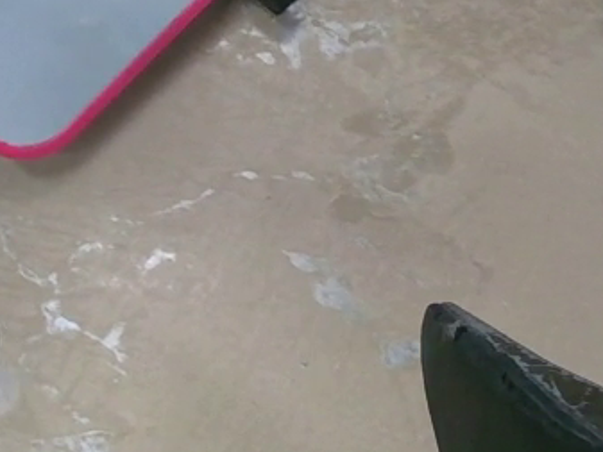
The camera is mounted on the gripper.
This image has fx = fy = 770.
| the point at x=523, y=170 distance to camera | 33 centimetres |
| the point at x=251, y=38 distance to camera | 33 centimetres |
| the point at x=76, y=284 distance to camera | 32 centimetres |
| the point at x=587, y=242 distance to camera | 33 centimetres |
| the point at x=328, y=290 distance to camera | 32 centimetres |
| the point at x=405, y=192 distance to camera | 33 centimetres |
